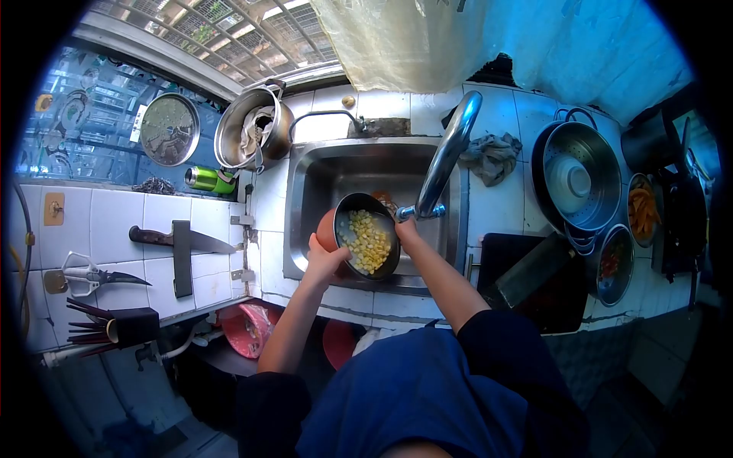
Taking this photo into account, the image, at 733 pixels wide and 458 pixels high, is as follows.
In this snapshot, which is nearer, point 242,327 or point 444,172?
point 444,172

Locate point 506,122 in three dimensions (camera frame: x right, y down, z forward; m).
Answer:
(0.363, -0.305, 0.500)

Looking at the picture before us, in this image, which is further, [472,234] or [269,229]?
[269,229]

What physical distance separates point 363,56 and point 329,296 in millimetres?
613

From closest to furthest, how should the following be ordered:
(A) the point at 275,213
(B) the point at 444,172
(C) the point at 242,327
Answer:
(B) the point at 444,172 < (A) the point at 275,213 < (C) the point at 242,327

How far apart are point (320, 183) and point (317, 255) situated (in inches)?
15.04

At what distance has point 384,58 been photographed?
1.285 feet

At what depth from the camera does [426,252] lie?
45.4cm

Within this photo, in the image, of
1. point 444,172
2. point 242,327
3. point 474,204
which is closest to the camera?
point 444,172

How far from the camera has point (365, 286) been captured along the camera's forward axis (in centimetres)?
59.9

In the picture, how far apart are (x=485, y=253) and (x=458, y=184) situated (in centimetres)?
17.9

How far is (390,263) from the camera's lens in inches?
22.56

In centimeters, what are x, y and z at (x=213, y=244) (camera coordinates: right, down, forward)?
(-46.2, 2.5, 58.3)

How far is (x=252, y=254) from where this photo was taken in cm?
71.1

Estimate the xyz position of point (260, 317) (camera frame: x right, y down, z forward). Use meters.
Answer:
(-0.384, 0.285, 0.721)

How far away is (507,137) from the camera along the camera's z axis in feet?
1.558

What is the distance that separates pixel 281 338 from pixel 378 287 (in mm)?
303

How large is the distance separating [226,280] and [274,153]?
0.417 meters

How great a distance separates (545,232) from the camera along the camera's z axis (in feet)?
1.582

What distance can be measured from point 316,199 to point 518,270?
63.3 cm

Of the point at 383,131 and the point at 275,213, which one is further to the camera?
the point at 275,213

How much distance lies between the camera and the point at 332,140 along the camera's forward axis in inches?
24.37

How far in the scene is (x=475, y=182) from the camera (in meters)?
0.528
